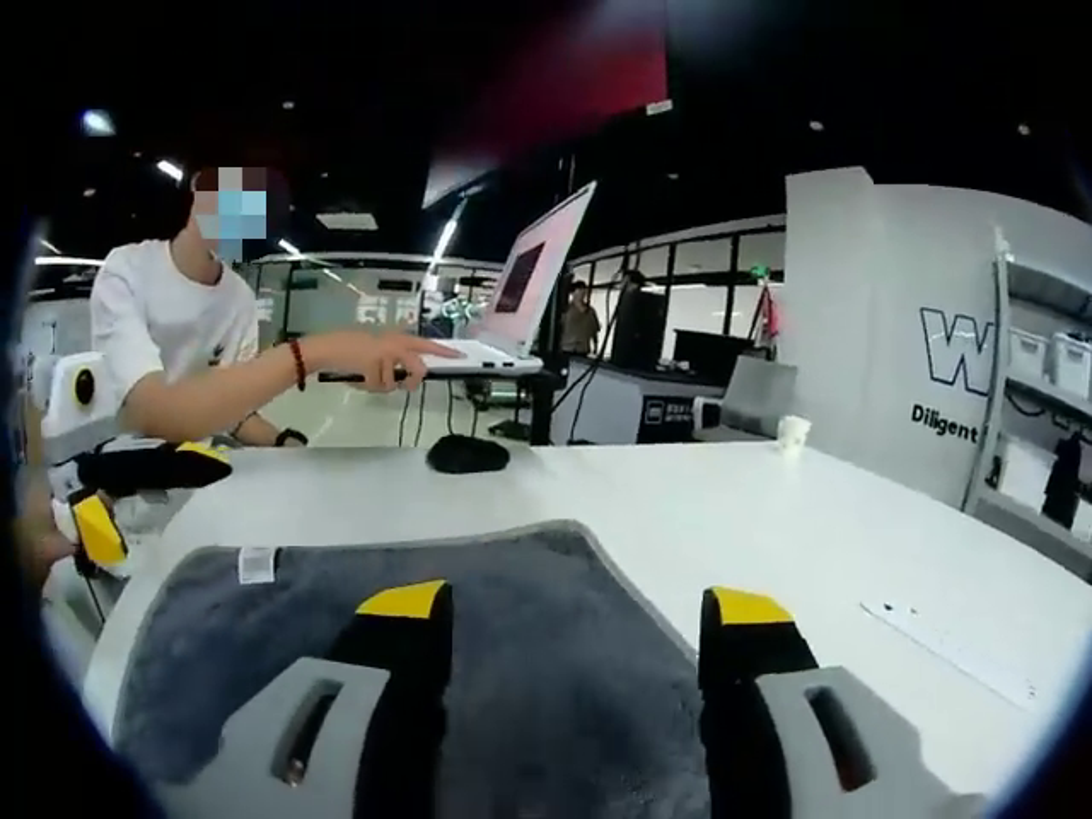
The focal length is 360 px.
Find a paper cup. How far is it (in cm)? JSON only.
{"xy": [790, 434], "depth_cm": 66.1}
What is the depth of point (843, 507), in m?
0.420
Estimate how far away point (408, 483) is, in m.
0.357
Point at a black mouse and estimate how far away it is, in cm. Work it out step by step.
Location: (466, 453)
Opposite edges: (427, 453), (509, 453)
Span in pixels = 509 − 427 = 82 px
Real span ≈ 10.2 cm
Depth = focal length × real span ÷ span in pixels = 360 × 10.2 ÷ 82 = 44.8 cm
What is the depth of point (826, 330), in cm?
192.0
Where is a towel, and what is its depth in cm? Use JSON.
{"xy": [512, 657], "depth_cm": 16.3}
